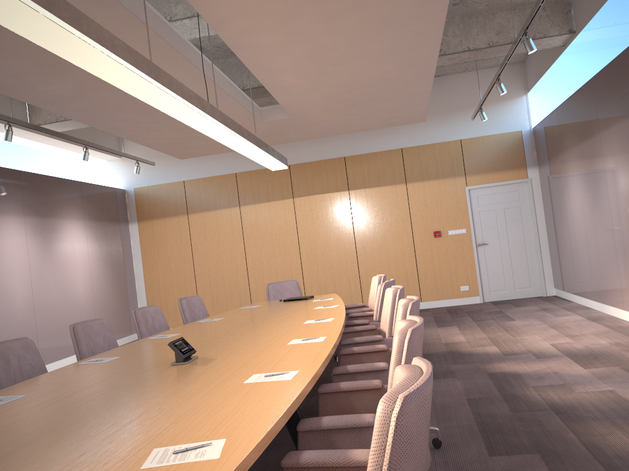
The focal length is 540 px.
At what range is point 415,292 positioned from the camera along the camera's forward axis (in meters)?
10.2

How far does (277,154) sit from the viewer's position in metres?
6.37

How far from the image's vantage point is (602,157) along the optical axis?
22.3ft

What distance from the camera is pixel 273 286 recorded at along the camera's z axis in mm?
7571

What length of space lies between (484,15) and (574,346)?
14.7 feet

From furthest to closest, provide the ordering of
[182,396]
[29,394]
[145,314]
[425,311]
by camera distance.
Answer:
1. [425,311]
2. [145,314]
3. [29,394]
4. [182,396]

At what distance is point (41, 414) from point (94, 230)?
26.1ft

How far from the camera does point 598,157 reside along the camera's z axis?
6.91m

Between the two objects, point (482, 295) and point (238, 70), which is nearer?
point (238, 70)

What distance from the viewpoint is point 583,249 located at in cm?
796

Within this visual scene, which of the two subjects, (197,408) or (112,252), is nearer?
(197,408)

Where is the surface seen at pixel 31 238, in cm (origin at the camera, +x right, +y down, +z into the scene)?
(-422, 5, 813)

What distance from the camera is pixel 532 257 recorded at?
9.90 meters

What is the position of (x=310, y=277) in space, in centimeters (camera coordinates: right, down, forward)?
(-8, 81, 1048)

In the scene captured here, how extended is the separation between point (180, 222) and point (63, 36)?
8.67m

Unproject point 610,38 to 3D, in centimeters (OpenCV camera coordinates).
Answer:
(331, -220, 610)

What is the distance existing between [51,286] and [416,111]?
6116mm

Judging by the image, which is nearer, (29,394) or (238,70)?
(29,394)

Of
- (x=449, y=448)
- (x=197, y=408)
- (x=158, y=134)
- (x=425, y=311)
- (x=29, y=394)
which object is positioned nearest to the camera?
(x=197, y=408)

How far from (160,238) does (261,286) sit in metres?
2.30

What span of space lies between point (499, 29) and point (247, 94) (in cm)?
362

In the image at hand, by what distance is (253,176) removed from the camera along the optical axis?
1068cm

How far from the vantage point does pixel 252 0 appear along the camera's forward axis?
3775 mm
